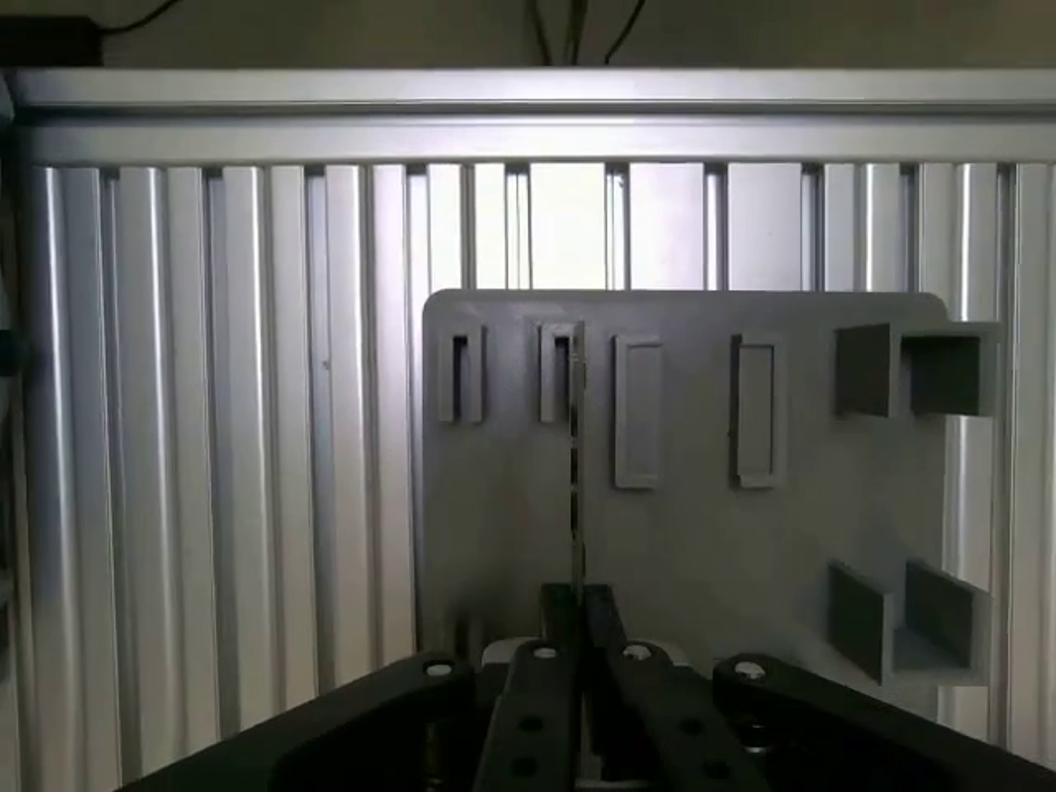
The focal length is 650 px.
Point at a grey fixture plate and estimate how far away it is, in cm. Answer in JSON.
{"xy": [731, 485], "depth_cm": 25.6}
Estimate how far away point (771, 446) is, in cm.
24.8
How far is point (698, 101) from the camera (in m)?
0.26
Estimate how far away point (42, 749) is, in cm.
25.9
